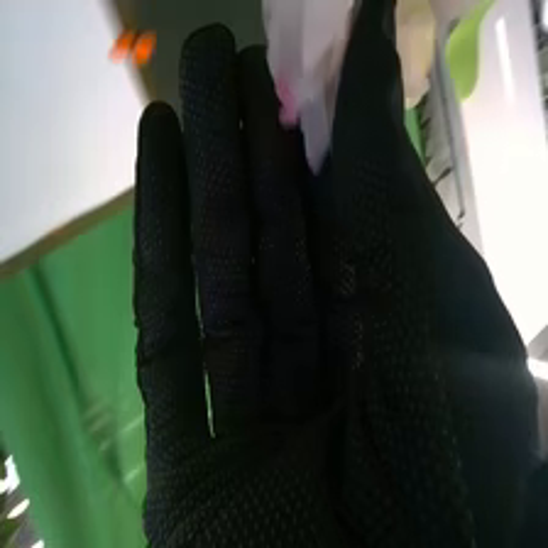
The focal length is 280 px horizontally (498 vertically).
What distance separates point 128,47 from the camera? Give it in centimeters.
17.9
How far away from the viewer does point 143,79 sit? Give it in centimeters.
20.9
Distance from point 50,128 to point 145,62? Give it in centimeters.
7.7
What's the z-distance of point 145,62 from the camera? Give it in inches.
7.7
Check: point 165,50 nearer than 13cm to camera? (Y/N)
N
